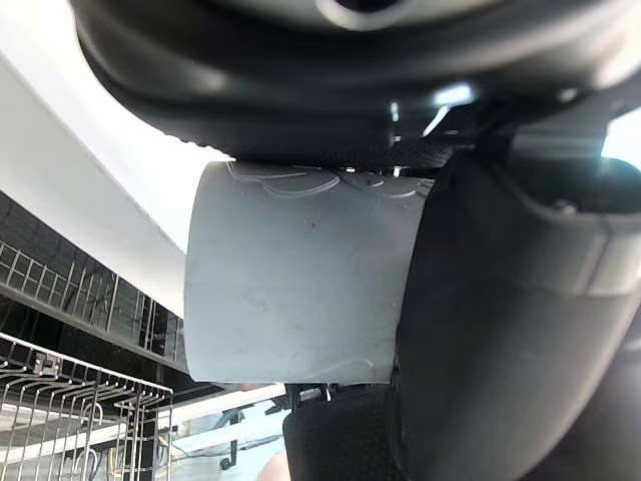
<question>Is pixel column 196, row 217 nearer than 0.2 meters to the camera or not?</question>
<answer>Yes.</answer>
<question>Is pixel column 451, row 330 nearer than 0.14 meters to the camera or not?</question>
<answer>Yes.</answer>
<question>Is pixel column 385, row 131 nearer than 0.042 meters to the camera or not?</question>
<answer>No.</answer>
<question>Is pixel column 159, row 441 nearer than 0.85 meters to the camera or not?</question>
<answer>Yes.</answer>
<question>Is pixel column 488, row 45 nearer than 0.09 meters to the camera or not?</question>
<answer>Yes.</answer>
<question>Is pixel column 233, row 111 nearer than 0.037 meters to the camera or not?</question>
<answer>No.</answer>
